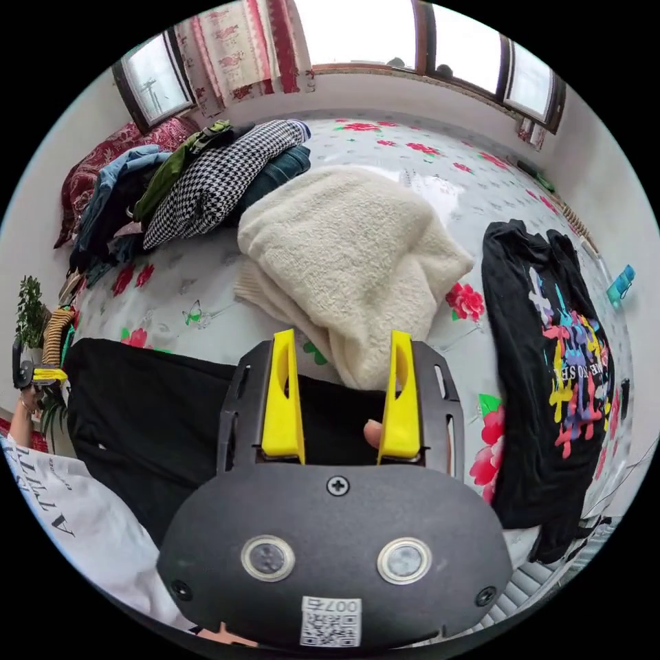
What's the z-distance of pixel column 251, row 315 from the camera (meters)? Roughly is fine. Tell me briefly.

Roughly 0.29 m from the viewpoint.

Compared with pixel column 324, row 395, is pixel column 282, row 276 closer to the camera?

yes

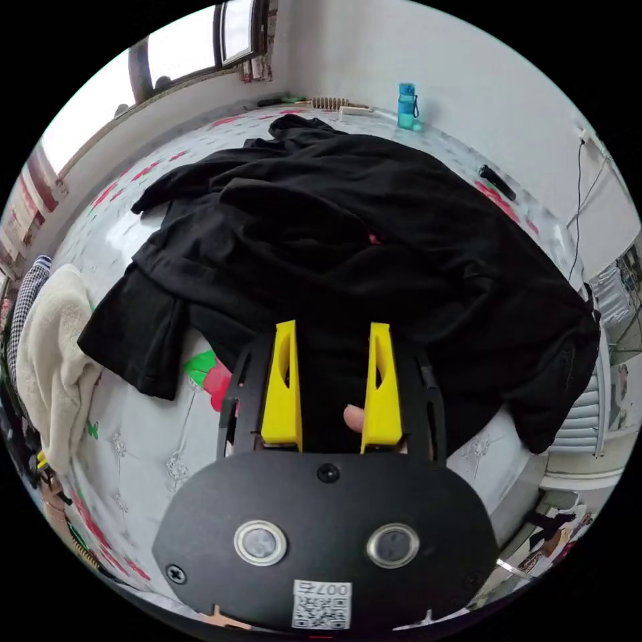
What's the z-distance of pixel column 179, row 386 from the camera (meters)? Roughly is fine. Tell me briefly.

Roughly 0.17 m from the viewpoint.

